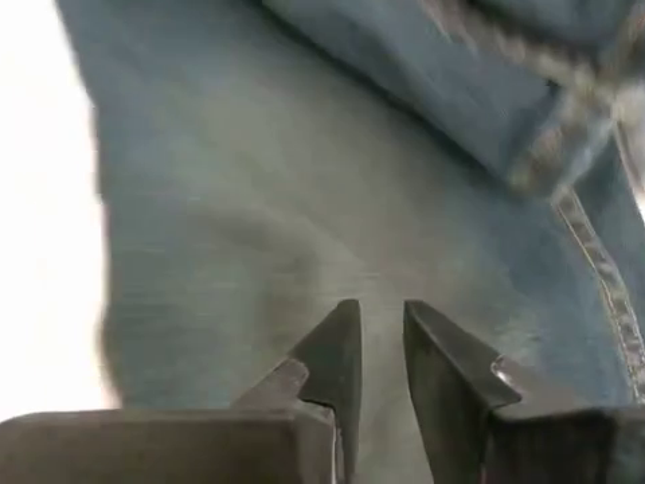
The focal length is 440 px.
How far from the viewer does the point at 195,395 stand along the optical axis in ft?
0.486

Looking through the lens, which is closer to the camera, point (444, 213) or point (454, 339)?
point (454, 339)

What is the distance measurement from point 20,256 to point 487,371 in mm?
161

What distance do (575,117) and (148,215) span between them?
0.508 feet

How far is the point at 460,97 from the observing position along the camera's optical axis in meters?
0.153

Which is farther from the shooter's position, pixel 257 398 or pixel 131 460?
pixel 257 398

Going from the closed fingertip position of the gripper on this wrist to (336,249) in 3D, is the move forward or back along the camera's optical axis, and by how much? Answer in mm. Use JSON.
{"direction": "forward", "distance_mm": 53}

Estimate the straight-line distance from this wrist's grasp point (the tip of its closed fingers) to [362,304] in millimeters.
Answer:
49

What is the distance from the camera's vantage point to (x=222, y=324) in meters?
0.154

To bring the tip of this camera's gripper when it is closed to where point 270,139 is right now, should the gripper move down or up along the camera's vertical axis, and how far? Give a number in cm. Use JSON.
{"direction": "up", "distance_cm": 5.9}

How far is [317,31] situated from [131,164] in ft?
0.276

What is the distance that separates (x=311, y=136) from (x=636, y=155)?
13.7 cm

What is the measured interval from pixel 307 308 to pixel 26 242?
10.3 centimetres

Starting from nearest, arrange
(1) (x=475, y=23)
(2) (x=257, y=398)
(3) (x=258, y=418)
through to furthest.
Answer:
(3) (x=258, y=418)
(2) (x=257, y=398)
(1) (x=475, y=23)

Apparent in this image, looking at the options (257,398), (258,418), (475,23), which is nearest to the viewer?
(258,418)

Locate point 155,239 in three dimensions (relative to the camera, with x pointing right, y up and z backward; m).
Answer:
(-0.059, 0.001, -0.157)

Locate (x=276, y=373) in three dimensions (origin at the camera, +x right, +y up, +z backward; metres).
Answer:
(-0.007, -0.021, -0.069)

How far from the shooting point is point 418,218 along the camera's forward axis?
0.168 metres

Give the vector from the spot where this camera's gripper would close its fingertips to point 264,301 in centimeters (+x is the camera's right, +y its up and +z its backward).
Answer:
(-3.6, -0.1, -4.8)

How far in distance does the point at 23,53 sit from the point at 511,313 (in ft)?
0.689

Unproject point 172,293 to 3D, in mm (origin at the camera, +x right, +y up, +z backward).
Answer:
(-52, -18, -154)

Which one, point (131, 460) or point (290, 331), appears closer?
point (131, 460)

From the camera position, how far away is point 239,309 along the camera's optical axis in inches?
6.12

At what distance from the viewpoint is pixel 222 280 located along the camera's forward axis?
6.18 inches

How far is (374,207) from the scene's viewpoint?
0.546 feet

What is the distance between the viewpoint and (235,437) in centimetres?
3.6

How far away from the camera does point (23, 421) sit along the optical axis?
0.120 ft
